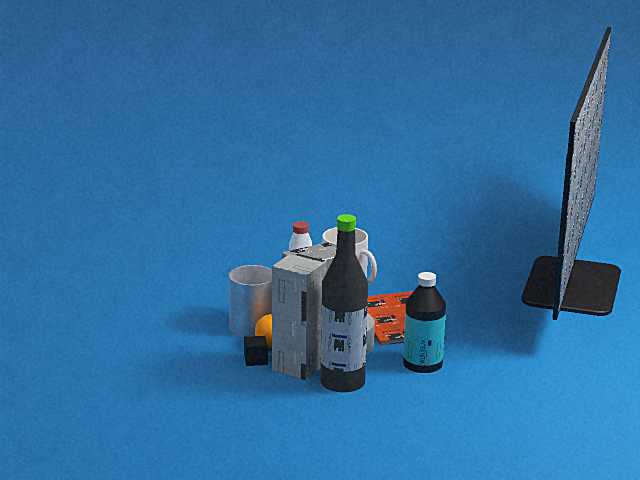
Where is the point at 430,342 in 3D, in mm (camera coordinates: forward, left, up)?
(2430, -188, -174)

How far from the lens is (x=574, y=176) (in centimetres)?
244.6

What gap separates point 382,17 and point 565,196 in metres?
2.231

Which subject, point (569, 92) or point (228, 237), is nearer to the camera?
point (228, 237)

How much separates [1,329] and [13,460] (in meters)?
0.438

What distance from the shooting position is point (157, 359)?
8.152 ft

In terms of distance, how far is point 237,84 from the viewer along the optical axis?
12.729ft

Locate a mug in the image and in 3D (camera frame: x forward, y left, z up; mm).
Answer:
(249, 298), at (2529, 125, -103)

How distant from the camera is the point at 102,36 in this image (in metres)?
4.280

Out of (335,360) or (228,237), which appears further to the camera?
(228,237)

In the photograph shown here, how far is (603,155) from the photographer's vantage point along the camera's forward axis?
3.424 meters

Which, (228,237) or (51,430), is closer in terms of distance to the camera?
(51,430)

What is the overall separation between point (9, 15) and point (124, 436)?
252.8cm

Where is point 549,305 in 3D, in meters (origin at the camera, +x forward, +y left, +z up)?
(2.676, -0.429, -0.123)

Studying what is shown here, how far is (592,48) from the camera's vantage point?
4.235 metres

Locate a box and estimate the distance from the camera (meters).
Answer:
(297, 315), 2.383 meters

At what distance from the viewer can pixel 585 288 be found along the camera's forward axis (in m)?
2.740

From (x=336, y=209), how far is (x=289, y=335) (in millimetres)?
735

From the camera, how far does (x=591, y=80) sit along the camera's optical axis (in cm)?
254.1
